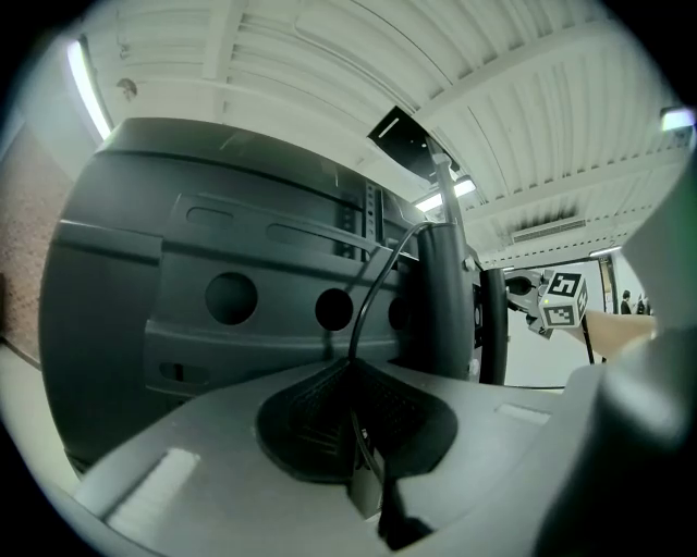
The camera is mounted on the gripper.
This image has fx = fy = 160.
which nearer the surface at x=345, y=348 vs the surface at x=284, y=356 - the surface at x=284, y=356
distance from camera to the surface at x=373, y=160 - 135 cm
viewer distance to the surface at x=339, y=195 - 24 cm
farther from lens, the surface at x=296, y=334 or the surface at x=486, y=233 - the surface at x=486, y=233
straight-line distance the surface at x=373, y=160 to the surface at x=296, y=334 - 174 cm
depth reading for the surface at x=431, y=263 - 14 cm
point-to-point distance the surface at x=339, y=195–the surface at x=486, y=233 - 343 cm
